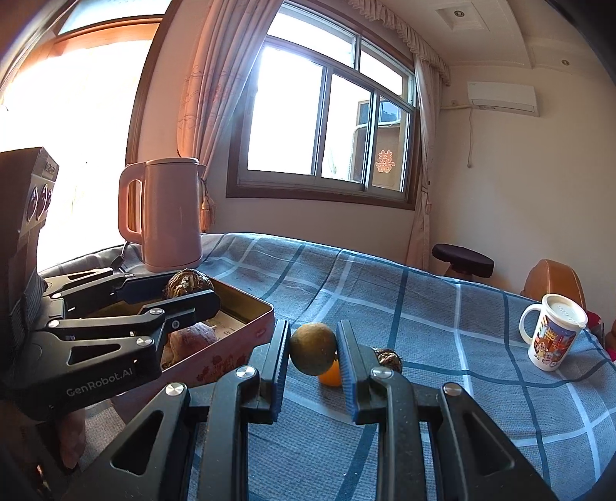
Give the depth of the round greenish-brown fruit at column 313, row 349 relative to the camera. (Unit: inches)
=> The camera is 4.2 inches from the round greenish-brown fruit at column 313, row 349.
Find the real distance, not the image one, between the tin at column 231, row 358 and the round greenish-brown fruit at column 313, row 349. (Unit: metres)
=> Roughly 0.137 metres.
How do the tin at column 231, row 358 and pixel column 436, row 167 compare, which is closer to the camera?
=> That would be the tin at column 231, row 358.
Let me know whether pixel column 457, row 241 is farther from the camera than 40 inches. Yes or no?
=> Yes.
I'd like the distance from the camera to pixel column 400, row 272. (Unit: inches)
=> 15.9 inches, roughly.
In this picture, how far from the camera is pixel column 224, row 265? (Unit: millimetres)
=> Around 454 millimetres.
